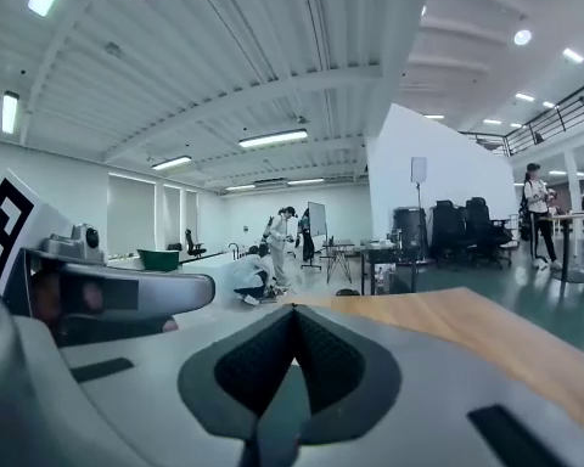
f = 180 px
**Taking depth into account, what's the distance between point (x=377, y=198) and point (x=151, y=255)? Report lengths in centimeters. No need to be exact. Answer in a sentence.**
As the crow flies, point (x=377, y=198) to point (x=151, y=255) is 526 centimeters.

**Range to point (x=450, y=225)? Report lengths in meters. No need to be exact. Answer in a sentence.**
Seen from the camera, point (x=450, y=225) lies at a depth of 2.65 meters.

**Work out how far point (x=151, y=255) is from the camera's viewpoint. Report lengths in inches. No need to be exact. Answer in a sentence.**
The depth of point (x=151, y=255) is 156 inches.

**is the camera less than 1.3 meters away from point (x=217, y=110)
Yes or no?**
No

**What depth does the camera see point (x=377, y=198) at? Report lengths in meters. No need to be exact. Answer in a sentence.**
The distance from the camera to point (x=377, y=198) is 3.06 meters.

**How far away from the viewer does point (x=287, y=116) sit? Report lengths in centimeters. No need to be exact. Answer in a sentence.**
From the lens, point (x=287, y=116) is about 259 centimeters away.

